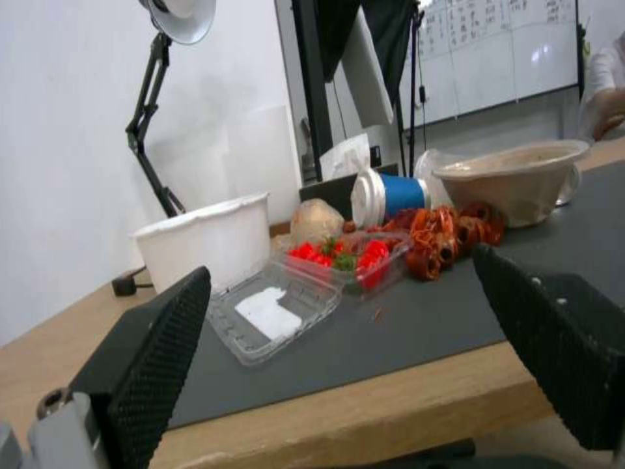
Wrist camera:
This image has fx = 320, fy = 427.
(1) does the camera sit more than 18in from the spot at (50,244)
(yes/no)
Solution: Yes.
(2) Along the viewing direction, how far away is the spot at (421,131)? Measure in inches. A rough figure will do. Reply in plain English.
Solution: From where the picture was taken, the spot at (421,131) is about 111in away.
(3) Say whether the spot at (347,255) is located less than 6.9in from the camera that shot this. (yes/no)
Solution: No.
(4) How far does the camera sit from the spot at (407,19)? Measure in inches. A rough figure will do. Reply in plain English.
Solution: Looking through the camera, the spot at (407,19) is about 53in away.
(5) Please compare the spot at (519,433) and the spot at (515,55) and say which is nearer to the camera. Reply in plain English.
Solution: Of the spot at (519,433) and the spot at (515,55), the camera is closer to the spot at (519,433).
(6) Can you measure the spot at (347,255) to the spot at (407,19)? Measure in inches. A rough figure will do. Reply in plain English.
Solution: The spot at (347,255) and the spot at (407,19) are 50in apart.
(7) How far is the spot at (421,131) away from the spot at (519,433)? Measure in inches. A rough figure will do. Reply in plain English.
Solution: The spot at (421,131) and the spot at (519,433) are 84in apart.
